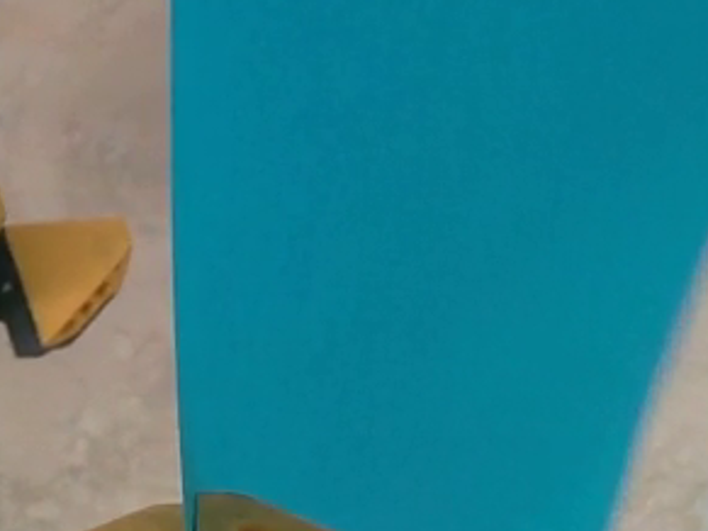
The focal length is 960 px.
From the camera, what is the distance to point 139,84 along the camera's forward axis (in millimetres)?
581

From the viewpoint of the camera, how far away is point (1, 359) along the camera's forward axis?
68.6 centimetres

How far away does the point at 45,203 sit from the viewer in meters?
0.655

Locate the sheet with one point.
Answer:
[444, 105]

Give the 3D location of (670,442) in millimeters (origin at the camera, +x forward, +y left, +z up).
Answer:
(337, -101, -57)

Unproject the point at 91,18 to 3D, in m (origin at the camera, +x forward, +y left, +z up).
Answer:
(0.632, 0.180, 0.170)

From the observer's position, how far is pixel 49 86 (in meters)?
0.665

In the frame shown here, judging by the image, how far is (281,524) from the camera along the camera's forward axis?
86 millimetres

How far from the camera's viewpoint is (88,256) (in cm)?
40.4

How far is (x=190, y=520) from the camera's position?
3.34 inches

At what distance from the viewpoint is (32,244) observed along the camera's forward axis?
403 mm

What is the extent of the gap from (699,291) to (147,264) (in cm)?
32.2
